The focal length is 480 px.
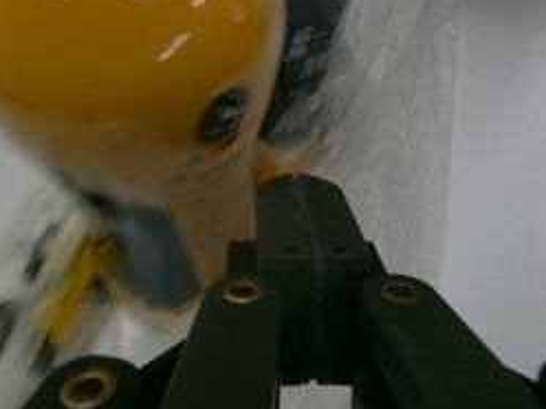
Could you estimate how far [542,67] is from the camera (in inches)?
9.59

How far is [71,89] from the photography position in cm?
7.0

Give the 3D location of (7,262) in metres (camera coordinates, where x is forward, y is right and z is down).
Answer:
(0.184, -0.105, 0.023)

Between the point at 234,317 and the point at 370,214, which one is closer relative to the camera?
the point at 234,317

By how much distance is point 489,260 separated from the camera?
0.192 metres

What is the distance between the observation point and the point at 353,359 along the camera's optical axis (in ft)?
0.265

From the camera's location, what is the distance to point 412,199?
0.672ft

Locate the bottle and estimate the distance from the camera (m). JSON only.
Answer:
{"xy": [113, 86], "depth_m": 0.071}

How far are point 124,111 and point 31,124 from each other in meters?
0.015

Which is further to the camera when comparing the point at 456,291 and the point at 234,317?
the point at 456,291

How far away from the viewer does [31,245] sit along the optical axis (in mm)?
186

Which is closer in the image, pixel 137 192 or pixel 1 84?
pixel 1 84

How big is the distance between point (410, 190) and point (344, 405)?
92 mm

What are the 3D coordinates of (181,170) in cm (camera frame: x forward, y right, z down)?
(9.1, -1.8, -0.7)

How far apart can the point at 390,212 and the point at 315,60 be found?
0.081m

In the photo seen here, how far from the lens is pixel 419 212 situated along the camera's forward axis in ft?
0.661

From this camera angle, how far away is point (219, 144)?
90mm

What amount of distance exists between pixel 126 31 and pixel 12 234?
15.4 cm
